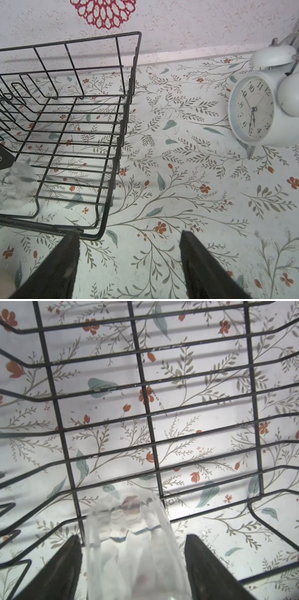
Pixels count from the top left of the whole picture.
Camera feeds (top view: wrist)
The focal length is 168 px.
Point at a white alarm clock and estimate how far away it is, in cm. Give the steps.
Position in the image: (275, 103)
Edges: (262, 48), (294, 144)
Size in the image = √((294 − 262)² + (144 − 48)²) = 101 px
Real size ≈ 12.9 cm
Depth = focal length × real size ÷ size in the image = 168 × 12.9 ÷ 101 = 21.5 cm
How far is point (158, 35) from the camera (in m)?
0.44
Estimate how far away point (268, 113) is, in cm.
23.1
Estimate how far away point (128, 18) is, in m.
0.42
